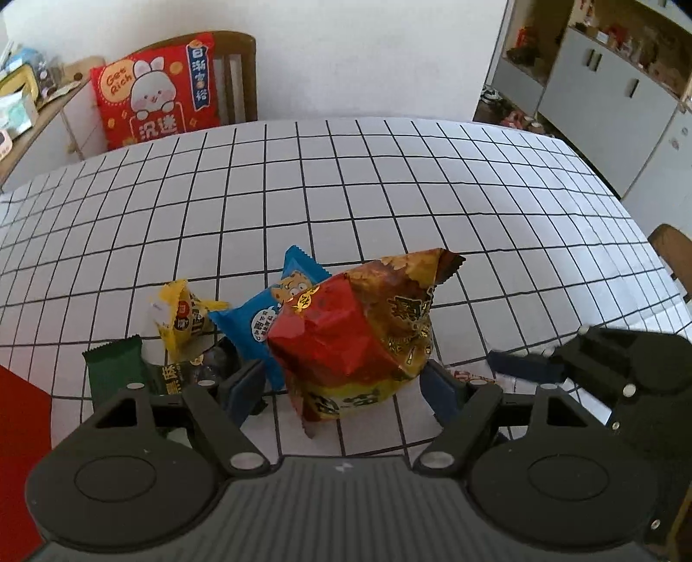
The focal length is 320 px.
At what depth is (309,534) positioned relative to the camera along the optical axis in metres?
0.04

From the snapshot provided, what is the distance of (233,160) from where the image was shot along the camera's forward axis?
314 millimetres

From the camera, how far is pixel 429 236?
271mm

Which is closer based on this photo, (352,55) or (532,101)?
(352,55)

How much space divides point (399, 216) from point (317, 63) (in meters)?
0.81

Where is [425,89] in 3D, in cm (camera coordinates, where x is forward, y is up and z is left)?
(93.6, 68.7, -28.6)

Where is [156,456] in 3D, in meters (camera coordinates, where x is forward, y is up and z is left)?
(0.055, -0.037, 0.041)

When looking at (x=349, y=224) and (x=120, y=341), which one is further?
(x=349, y=224)

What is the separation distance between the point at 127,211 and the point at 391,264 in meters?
0.28

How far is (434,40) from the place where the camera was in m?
0.78

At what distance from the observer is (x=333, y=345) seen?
12.2 centimetres

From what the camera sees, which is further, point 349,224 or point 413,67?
point 413,67

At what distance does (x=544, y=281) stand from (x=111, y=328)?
36.9 centimetres

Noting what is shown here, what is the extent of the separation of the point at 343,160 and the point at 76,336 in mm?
305

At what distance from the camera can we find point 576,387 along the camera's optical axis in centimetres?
19.9

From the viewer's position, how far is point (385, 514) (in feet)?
0.15

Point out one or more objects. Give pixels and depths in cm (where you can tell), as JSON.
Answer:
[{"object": "blue packet", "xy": [268, 316]}, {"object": "yellow packet", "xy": [182, 320], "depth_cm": 18.1}, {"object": "red cushion", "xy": [156, 87], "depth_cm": 60.2}, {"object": "checked tablecloth", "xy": [346, 195], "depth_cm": 29.1}, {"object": "dark packet", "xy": [190, 372], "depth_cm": 16.4}, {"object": "green bar", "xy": [115, 372], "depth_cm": 17.7}]

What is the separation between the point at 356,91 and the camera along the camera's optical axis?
0.91 metres
